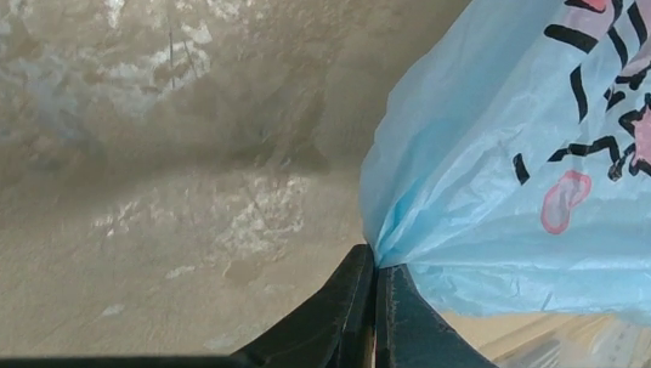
Ranking point (590, 81) and point (238, 23) by distance from the camera, which comes out farther? point (238, 23)
If I'm looking through this camera, how far away is point (80, 60) in meters? 0.150
What's the z-distance of point (134, 207) from the camera in meters? 0.171
how far between point (134, 207) and point (18, 321)
(Unit: meters) 0.044
Which of the two, point (18, 321) or point (502, 5), is further from the camera? point (18, 321)
Give the depth of point (494, 300) relative to the camera. (Unit: meters) 0.156
